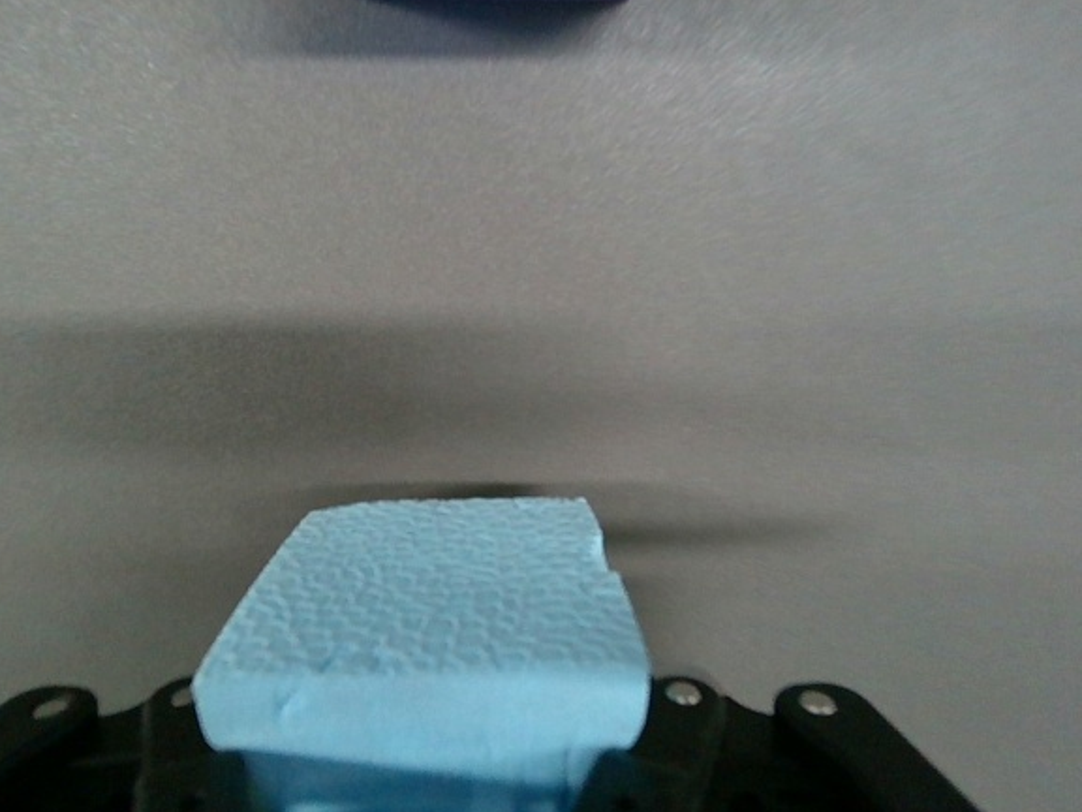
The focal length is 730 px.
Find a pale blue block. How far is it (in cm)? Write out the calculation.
Position in the image: (416, 636)
Endpoints: (236, 607), (645, 653)
Size in the image = sqrt((645 - 236)**2 + (653 - 607)**2) = 412 px
Real size ~ 6.1 cm
Distance = focal length * real size / size in the image = 730 * 6.1 / 412 = 10.8 cm
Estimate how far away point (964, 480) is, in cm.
16.9
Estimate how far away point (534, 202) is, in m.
0.158
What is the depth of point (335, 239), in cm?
16.0
